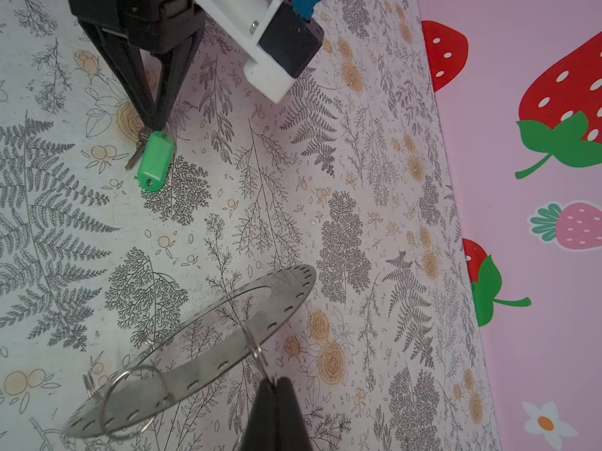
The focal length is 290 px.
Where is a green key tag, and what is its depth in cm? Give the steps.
Position in the image: (158, 154)
Endpoints: (146, 190), (165, 134)
Span in the image = √((165 − 146)² + (190 − 134)²) = 59 px
Physical span ≈ 4.8 cm
Depth = focal length × physical span / span in the image = 290 × 4.8 / 59 = 23.6 cm
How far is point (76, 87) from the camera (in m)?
0.23
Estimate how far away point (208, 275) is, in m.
0.26
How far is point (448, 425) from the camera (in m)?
0.40
